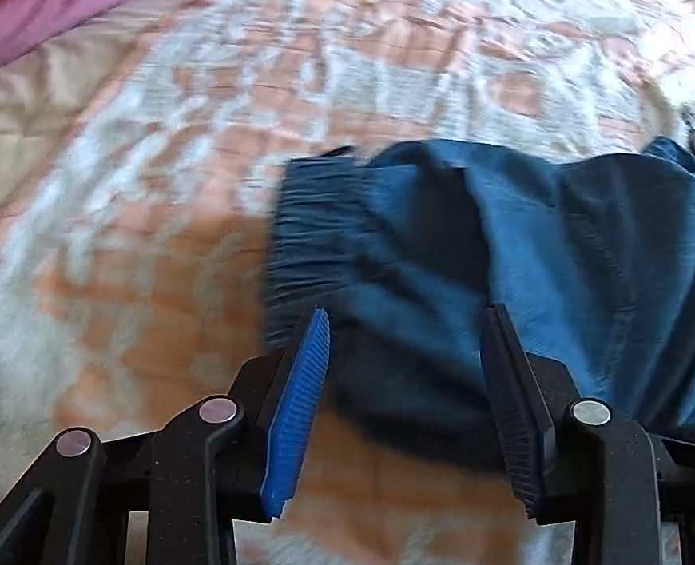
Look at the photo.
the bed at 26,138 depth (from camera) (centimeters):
29.9
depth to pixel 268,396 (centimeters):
8.9
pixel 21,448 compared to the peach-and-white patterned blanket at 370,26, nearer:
pixel 21,448
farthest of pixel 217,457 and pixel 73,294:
pixel 73,294
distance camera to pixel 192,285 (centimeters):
23.5
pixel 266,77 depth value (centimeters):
33.7
